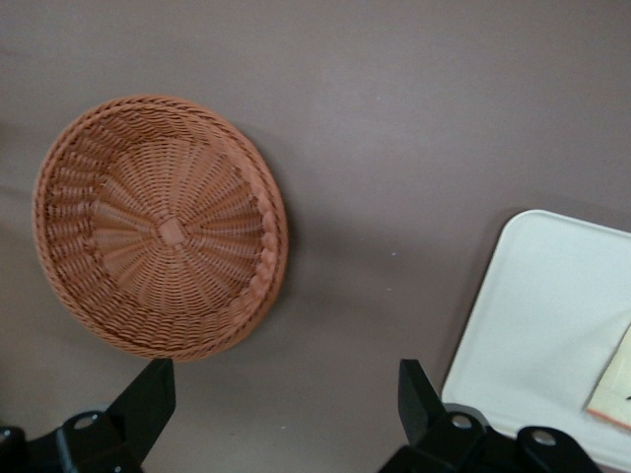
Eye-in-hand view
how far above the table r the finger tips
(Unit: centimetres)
28.9

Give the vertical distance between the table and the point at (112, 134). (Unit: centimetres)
3.3

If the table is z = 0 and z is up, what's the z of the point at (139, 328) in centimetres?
3.6

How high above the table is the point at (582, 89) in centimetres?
0.0

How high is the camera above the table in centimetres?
43.6

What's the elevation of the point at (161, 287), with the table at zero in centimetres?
1.7

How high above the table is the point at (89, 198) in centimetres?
1.5

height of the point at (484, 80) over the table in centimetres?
0.0

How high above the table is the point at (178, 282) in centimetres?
1.7

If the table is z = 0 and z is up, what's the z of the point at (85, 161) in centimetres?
3.2

